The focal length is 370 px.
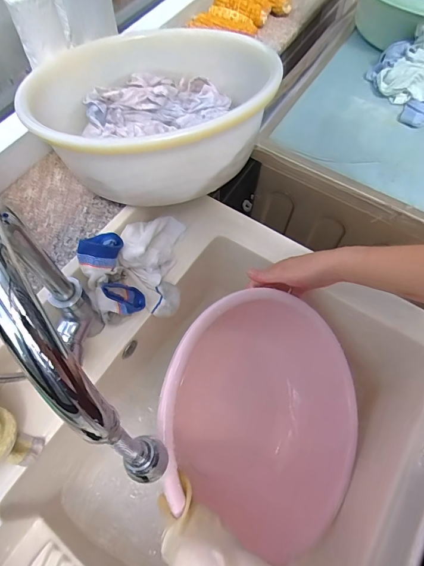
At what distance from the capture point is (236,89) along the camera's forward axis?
0.642 metres

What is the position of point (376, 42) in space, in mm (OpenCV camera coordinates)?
(322, -471, 718)

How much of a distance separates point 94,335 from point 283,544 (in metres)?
0.381

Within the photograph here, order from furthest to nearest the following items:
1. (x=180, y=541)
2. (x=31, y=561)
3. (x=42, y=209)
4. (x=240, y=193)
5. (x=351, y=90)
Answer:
(x=240, y=193) → (x=351, y=90) → (x=42, y=209) → (x=31, y=561) → (x=180, y=541)

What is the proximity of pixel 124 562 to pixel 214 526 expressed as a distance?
27.1 centimetres

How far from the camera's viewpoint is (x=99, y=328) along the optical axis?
53.0 cm

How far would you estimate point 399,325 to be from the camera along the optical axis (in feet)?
1.793

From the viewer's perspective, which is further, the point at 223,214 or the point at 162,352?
the point at 162,352

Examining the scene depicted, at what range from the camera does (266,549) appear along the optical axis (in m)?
0.481

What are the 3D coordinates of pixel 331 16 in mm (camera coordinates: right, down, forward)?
(379, -847, 1164)

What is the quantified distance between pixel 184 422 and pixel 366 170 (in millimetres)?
482

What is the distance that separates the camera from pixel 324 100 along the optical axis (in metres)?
0.651

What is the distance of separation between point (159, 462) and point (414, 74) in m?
0.729

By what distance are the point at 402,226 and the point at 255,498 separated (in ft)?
1.499

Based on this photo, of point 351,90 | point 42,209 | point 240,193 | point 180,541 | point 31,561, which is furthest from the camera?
point 240,193

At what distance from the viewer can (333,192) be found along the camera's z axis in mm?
587

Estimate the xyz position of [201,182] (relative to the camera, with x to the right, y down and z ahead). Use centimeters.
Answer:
(-1.4, -13.7, 49.9)

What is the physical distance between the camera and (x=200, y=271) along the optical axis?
776 mm

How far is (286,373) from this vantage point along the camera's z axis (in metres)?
0.559

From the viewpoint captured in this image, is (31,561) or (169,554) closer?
(169,554)

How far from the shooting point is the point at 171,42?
61.5 cm

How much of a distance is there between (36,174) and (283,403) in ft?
1.834

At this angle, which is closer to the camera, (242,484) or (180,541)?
(180,541)
